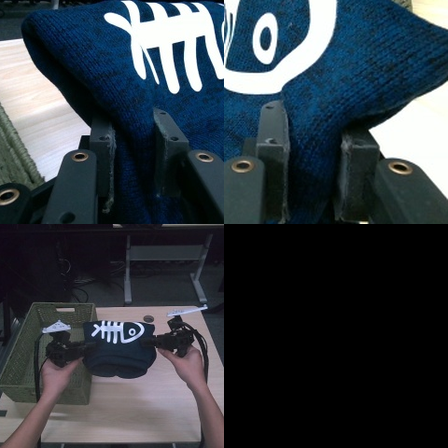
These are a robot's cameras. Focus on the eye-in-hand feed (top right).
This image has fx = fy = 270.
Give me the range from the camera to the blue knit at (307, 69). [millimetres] Somewhere near 91 millimetres.
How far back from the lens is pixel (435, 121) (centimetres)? Close to 32.9 centimetres.
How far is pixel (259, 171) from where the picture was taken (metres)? Maybe 0.064 metres.
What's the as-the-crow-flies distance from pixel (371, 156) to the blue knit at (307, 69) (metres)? Estimated: 0.035 metres.
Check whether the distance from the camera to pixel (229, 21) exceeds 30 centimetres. no
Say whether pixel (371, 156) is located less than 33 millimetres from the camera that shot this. no
